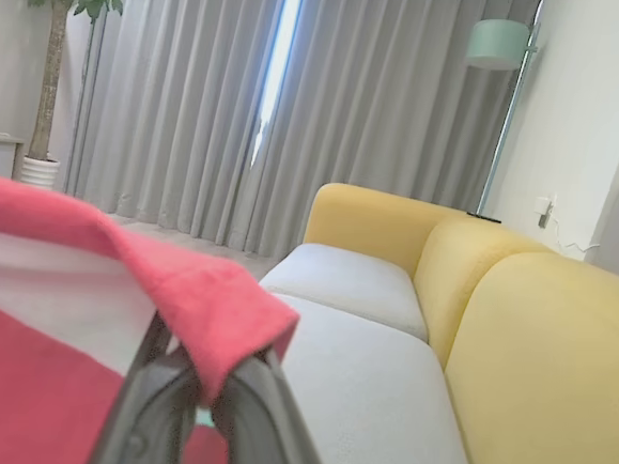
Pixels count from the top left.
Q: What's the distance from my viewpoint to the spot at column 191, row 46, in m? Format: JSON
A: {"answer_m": 3.692}
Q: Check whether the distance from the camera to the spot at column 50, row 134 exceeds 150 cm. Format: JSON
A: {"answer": true}
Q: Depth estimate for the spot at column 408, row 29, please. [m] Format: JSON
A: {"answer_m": 3.521}
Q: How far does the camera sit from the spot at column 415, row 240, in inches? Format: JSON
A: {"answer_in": 107.2}
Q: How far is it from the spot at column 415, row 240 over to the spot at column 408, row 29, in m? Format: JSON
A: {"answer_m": 1.541}
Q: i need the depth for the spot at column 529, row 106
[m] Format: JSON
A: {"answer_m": 3.004}
